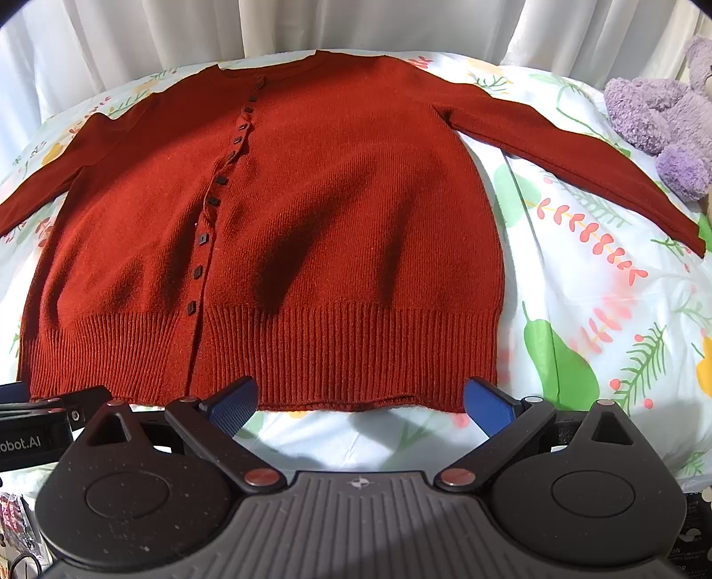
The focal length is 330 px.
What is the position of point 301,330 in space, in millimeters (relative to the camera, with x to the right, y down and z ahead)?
(-38, 16, 209)

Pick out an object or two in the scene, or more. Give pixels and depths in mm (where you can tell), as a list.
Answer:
- purple plush toy (663, 120)
- white sheet (592, 311): 218 mm

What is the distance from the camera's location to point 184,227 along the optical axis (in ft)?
0.76

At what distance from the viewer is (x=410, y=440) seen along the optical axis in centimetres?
18.2

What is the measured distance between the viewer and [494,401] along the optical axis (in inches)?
4.18

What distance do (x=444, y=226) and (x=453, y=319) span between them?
76 millimetres

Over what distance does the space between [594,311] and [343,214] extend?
215 mm

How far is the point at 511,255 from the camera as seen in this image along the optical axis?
0.24 meters

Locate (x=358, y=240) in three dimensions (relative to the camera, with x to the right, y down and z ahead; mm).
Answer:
(-2, -47, 237)

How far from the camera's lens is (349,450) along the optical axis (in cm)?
17.9

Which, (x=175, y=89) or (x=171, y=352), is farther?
(x=175, y=89)

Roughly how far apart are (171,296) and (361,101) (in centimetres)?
29.0

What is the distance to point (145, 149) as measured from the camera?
1.023 ft

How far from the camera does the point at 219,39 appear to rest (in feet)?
1.39

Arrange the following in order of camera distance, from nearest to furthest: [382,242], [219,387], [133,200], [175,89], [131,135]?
[219,387] < [382,242] < [133,200] < [131,135] < [175,89]

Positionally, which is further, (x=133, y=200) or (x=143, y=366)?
(x=133, y=200)

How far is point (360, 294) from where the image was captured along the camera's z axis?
0.715ft

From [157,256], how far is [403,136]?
248mm
